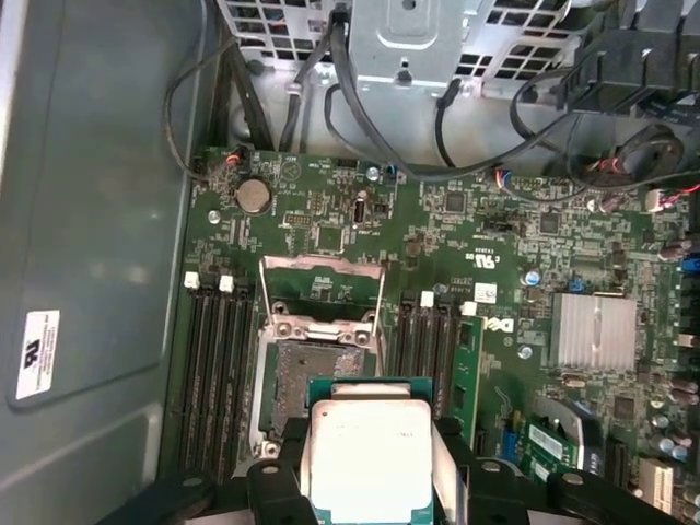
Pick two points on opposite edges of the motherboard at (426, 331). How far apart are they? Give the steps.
Real span: about 30.6 cm
Edge pixels: (177, 311), (691, 353)
Apparent span = sqrt((691 - 177)^2 + (353 - 311)^2) = 516 px
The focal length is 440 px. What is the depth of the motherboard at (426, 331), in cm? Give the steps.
Depth = focal length * real span / apparent span = 440 * 30.6 / 516 = 26.1 cm
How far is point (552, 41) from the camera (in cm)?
23.2
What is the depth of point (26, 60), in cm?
12.7
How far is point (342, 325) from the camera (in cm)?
25.3
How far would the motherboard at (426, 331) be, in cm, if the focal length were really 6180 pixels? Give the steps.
Depth = focal length * real span / apparent span = 6180 * 30.6 / 516 = 366.5 cm
